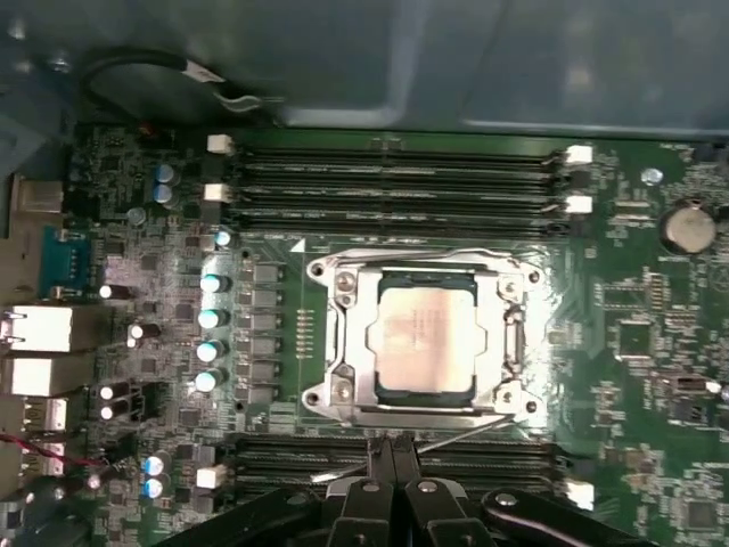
3D distance between the green motherboard at x=661, y=342 and the cpu at x=427, y=340: 10 centimetres
distance the surface at x=696, y=252 to the surface at x=22, y=17: 26 centimetres
closer: the surface at x=22, y=17 or the cpu at x=427, y=340: the surface at x=22, y=17
camera range to the green motherboard at x=661, y=342: 20 centimetres
